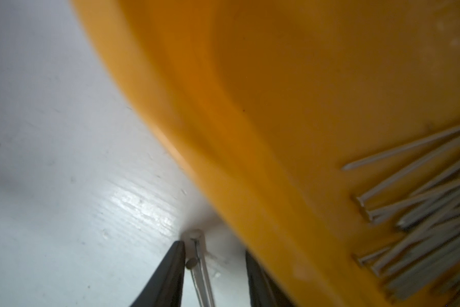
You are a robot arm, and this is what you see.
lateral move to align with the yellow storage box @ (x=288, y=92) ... 0.03 m right
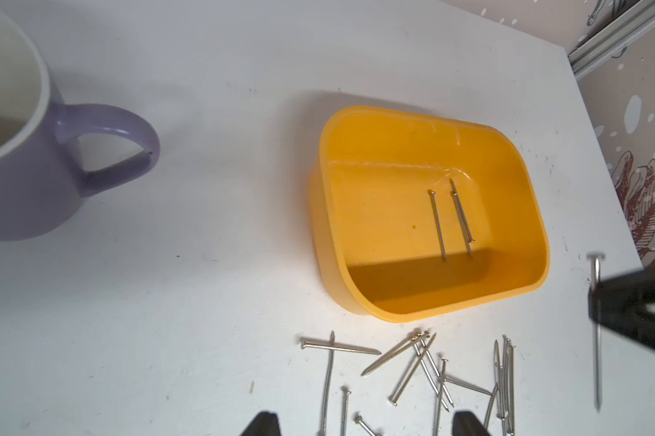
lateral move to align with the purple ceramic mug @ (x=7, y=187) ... 0.15 m left
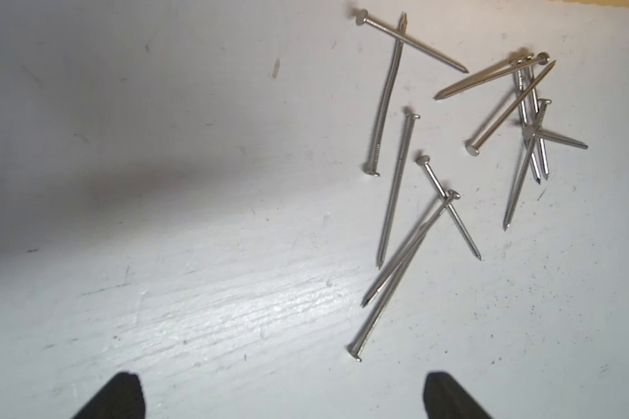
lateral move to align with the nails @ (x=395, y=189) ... 0.05 m right
